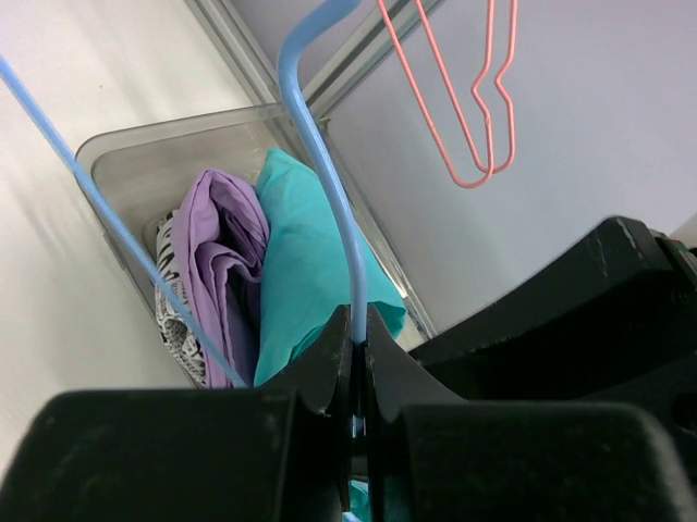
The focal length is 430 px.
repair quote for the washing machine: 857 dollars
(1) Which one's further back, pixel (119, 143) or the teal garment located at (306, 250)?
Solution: Pixel (119, 143).
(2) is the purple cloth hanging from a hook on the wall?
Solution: no, the purple cloth is sitting in a clear bin.
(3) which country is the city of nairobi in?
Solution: nairobi is in kenya.
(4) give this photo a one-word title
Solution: laundry
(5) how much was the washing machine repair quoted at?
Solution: the repair was quoted at 857 dollars.
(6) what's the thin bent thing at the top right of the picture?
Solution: it looks like part of a pink hanger.
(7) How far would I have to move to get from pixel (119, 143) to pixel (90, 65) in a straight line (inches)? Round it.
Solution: 7 in.
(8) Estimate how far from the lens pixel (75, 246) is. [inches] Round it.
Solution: 16 in.
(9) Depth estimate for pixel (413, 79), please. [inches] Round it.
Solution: 20 in.
